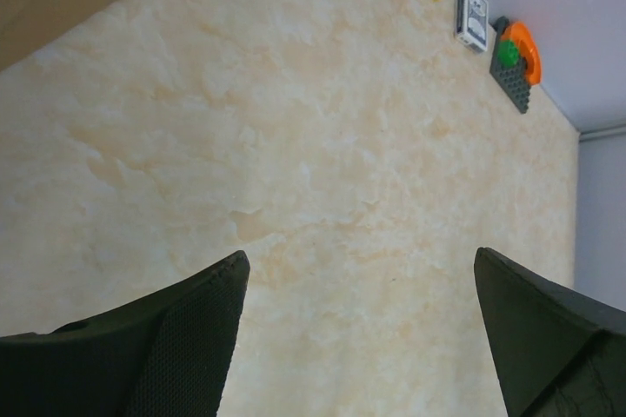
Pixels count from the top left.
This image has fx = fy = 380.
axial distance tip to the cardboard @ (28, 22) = 0.135 metres
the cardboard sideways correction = 0.190 metres to the left
